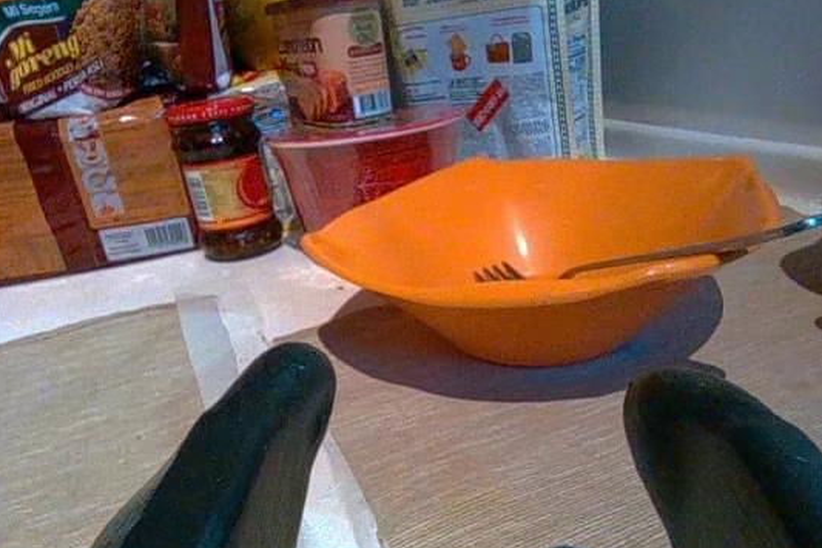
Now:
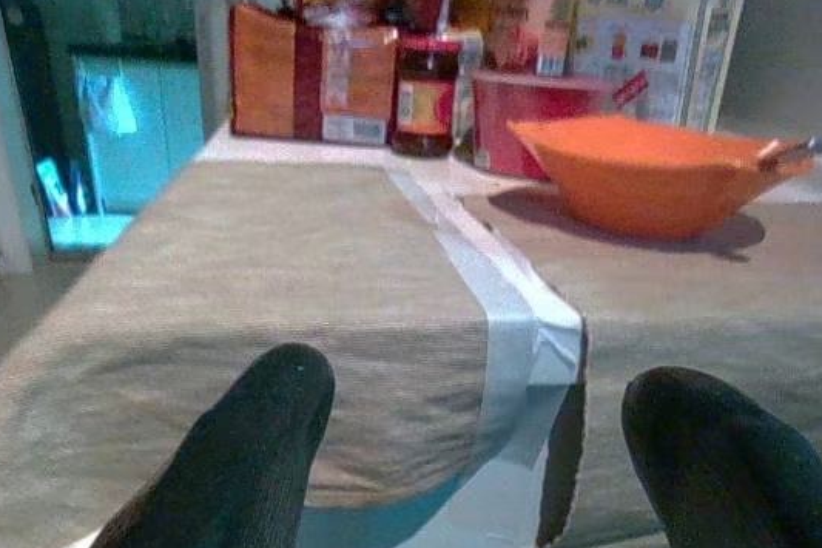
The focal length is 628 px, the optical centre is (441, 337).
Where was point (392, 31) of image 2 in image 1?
[155, 103]
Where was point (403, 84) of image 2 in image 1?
[187, 171]
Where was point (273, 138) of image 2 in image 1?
[40, 278]
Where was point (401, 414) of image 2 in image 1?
out of view
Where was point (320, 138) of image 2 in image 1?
[104, 261]
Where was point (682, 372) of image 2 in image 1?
on the gripper
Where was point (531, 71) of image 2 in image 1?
[349, 117]
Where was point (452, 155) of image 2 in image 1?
[286, 240]
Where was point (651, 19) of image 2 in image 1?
[489, 9]
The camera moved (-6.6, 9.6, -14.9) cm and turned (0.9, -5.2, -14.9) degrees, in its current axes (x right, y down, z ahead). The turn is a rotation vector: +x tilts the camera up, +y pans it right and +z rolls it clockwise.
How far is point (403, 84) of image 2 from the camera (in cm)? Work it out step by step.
In image 1: (187, 171)
Lens distortion: small
Without the rotation = (187, 171) rotated by (-0.9, 5.2, 14.9) degrees = (299, 135)
Disparity in x = 299 - 403 = -104 px
Pixels from centre = 299 - 441 = -142 px
Depth = (focal length * move right - pixels from centre * move ahead) / disparity = (628 * (-6.6) - (-142) * (-14.9)) / (-104) = (-4144.8 - 2115.8) / (-104) = -6260.6 / (-104) = 60.2 cm
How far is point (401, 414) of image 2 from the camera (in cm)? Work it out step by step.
In image 1: out of view, so can't triangulate
Depth by eye: about 28.3 cm
